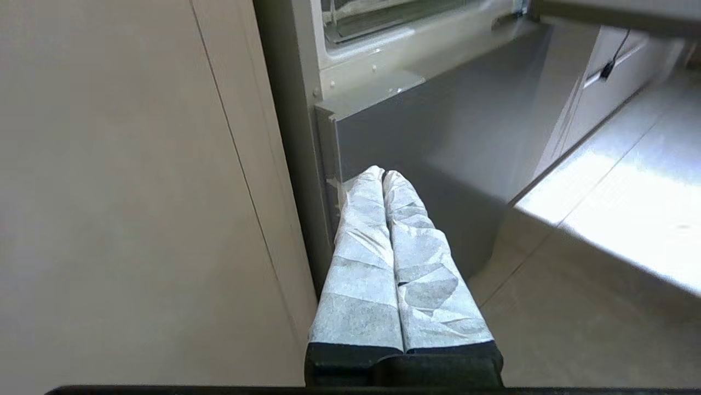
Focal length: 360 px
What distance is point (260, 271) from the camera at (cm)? around 78.4 cm
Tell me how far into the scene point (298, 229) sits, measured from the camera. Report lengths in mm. around 704 mm
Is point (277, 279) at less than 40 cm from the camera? no
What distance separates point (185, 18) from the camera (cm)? around 46.0 cm
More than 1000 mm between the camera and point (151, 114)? no
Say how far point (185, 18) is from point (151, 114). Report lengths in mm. around 161 mm
